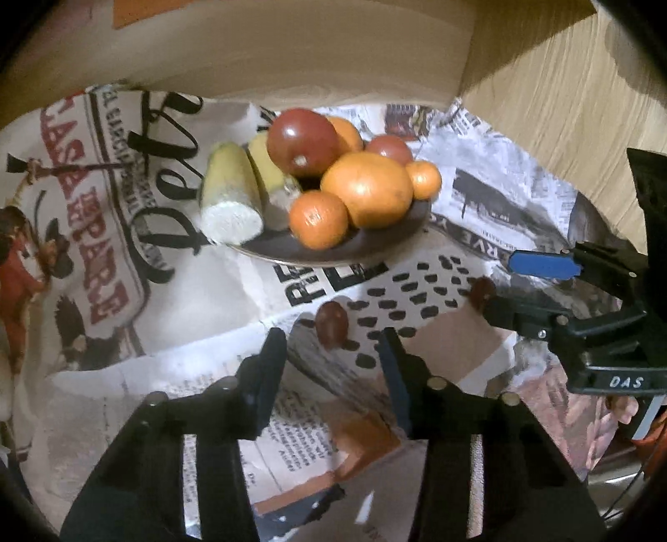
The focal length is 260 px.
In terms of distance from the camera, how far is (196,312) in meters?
0.139

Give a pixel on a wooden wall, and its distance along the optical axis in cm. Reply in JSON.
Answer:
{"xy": [292, 50], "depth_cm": 22.5}

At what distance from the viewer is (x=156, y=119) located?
0.512 ft

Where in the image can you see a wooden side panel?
(563, 104)

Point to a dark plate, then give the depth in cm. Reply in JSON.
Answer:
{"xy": [375, 246], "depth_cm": 15.9}

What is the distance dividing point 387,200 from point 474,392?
12.7cm

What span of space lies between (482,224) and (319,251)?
167 millimetres

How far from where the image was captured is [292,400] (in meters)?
0.114

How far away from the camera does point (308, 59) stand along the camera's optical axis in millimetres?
242

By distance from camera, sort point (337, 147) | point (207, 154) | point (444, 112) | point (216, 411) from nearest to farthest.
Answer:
1. point (216, 411)
2. point (337, 147)
3. point (207, 154)
4. point (444, 112)

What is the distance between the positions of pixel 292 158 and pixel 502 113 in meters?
0.371

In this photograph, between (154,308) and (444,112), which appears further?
(444,112)

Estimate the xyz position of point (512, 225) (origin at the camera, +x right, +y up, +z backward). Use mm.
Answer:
(190, 46, -220)

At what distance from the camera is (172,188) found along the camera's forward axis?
0.208 m

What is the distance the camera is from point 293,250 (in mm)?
156

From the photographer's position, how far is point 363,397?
4.62 inches

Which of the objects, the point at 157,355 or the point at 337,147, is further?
the point at 337,147

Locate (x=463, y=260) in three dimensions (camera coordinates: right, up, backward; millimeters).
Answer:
(102, 7, -184)

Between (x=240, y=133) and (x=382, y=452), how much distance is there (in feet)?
1.025

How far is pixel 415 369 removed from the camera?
82mm
